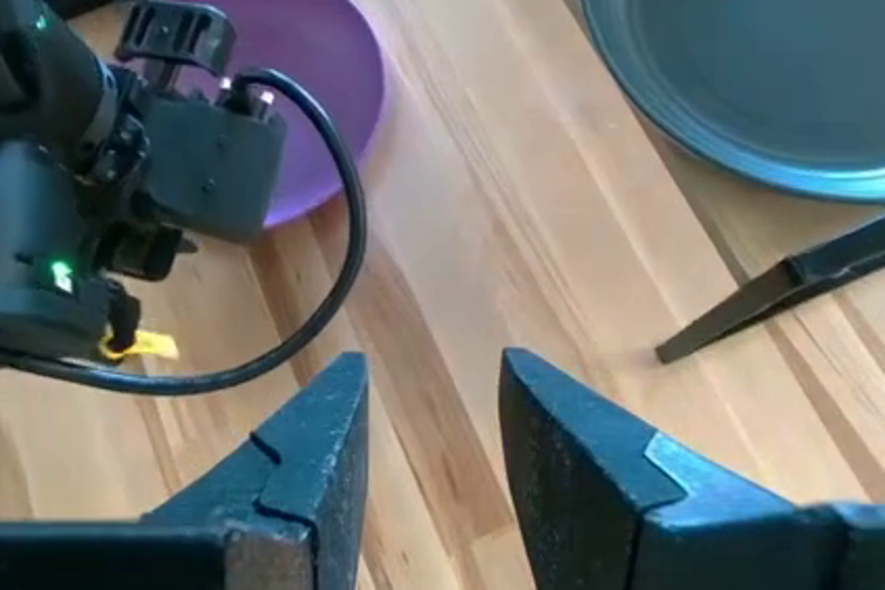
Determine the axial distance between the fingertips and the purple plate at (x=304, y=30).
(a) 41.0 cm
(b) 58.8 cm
a
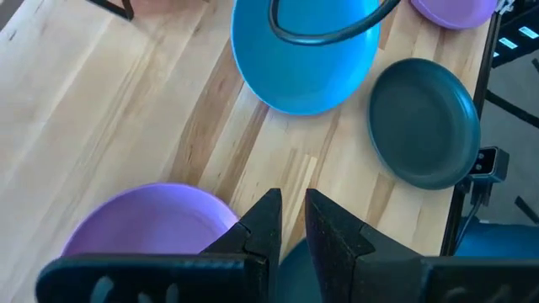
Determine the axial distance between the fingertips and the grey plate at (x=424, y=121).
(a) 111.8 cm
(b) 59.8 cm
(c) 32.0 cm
c
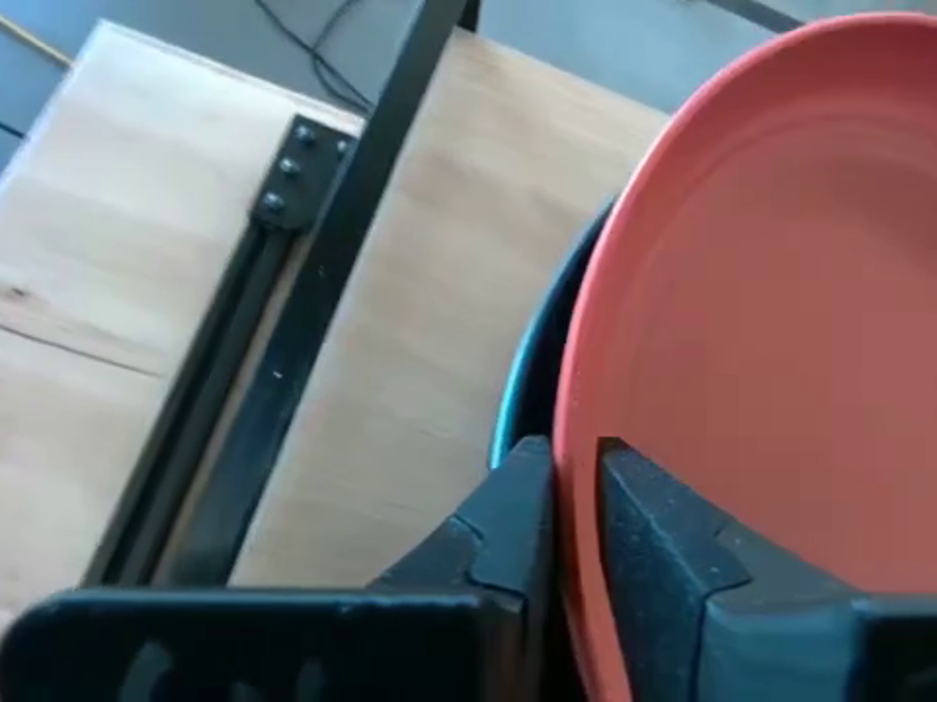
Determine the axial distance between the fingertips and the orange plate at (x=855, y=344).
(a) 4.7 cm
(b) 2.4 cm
a
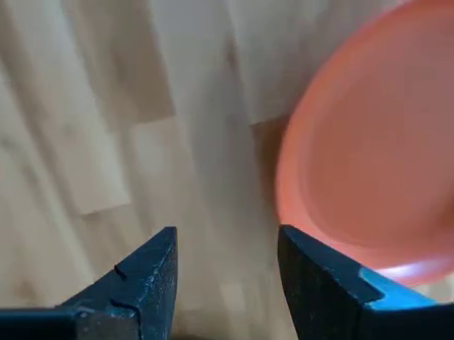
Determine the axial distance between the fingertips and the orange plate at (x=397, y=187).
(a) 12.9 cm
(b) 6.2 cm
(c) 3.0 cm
a
